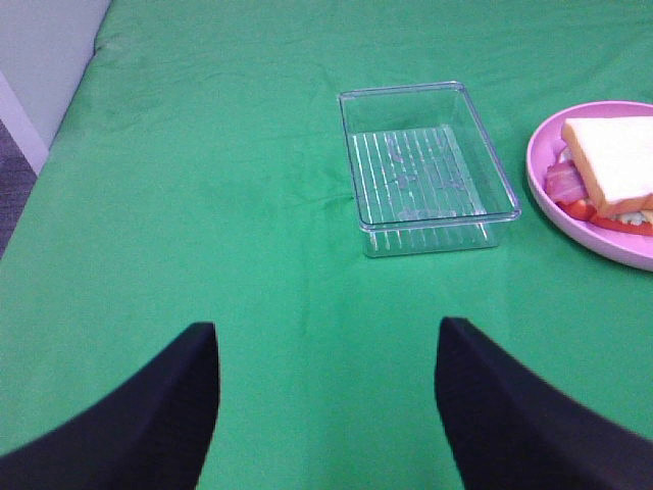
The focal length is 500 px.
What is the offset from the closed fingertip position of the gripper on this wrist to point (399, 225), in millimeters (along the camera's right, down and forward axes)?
(61, -30, 289)

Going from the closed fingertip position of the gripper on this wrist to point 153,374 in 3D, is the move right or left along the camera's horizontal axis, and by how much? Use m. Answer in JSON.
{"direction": "left", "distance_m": 0.031}

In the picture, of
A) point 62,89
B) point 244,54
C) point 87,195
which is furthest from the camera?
point 244,54

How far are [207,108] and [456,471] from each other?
45.8 cm

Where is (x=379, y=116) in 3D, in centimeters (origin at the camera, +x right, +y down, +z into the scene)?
(6.0, -11.6, 54.9)

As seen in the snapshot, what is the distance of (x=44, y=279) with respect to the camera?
1.455 feet

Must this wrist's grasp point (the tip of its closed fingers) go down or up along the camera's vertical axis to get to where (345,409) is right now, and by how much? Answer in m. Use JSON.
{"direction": "down", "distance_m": 0.102}

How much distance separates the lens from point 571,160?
0.48 meters

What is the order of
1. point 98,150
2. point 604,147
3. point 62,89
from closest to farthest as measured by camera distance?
point 604,147 → point 98,150 → point 62,89

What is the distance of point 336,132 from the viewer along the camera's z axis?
56.2 cm

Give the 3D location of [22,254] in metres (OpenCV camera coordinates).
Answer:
(-0.274, 0.029, 0.462)

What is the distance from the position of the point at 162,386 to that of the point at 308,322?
0.33m

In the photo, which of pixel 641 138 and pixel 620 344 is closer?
pixel 620 344

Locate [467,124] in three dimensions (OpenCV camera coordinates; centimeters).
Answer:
(14.5, -10.0, 51.3)

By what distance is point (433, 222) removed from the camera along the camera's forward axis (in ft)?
1.35

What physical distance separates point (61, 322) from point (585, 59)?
65.4cm

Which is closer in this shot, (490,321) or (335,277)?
(490,321)

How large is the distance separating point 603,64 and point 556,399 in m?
0.67

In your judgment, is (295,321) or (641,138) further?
(641,138)

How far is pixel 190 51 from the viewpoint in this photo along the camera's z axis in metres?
0.68

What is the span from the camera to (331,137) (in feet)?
1.82

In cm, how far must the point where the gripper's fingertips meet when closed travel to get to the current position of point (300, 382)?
26.9

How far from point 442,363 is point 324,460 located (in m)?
0.26

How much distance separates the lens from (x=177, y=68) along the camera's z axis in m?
0.65

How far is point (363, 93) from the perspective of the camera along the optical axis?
529 mm

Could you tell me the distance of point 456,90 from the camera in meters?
0.53

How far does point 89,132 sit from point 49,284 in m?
0.21
